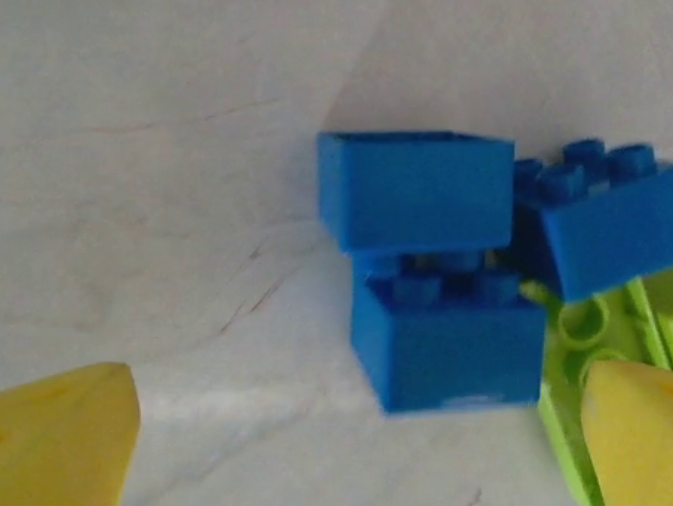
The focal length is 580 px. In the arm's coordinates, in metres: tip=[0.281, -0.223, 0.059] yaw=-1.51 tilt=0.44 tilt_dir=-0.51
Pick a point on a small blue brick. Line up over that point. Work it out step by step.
Small blue brick: at (443, 340)
Where the gripper would land: (314, 313)
Gap right in the picture ≈ 0.018 m
Gap up in the picture ≈ 0.004 m
Picture right, in the arm's axes = (cos(yaw), sin(yaw)) = (cos(-1.51), sin(-1.51)) = (0.061, -0.998)
Picture up, in the arm's axes = (-sin(yaw), cos(yaw)) = (0.998, 0.061)
Move = gap right × picture right + gap up × picture up = 0.018 × (0.061, -0.998) + 0.004 × (0.998, 0.061) = (0.005, -0.018) m
Target = tip + move = (0.281, -0.223) + (0.005, -0.018) = (0.286, -0.241) m
Distance to move = √(0.005² + (-0.018)²) = 0.019 m
Lined up already (within 0.02 m)? 0.019 < 0.02, so yes
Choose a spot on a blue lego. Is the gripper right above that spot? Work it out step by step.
Blue lego: at (605, 218)
Where the gripper would land: (314, 313)
Gap right in the picture ≈ 0.051 m
Gap up in the picture ≈ 0.025 m
Picture right, in the arm's axes = (cos(yaw), sin(yaw)) = (cos(-1.51), sin(-1.51)) = (0.061, -0.998)
Picture up, in the arm's axes = (-sin(yaw), cos(yaw)) = (0.998, 0.061)
Move = gap right × picture right + gap up × picture up = 0.051 × (0.061, -0.998) + 0.025 × (0.998, 0.061) = (0.028, -0.049) m
Target = tip + move = (0.281, -0.223) + (0.028, -0.049) = (0.309, -0.272) m
Distance to move = √(0.028² + (-0.049)²) = 0.056 m
Lined up (within 0.02 m)? 0.056 ≥ 0.02, so no
